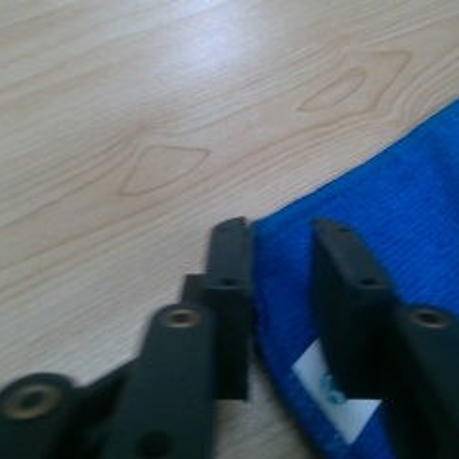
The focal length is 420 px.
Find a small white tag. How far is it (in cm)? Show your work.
Pixel: (349, 414)
Opposite edges: (298, 357), (364, 423)
Span in pixels = sqrt((364 - 298)**2 + (423 - 357)**2) = 93 px
Physical span ~ 1.8 cm
Distance from the camera = focal length * physical span / span in pixels = 420 * 1.8 / 93 = 8.1 cm
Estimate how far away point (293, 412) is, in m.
0.086
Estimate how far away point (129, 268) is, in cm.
11.2
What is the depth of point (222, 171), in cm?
13.1
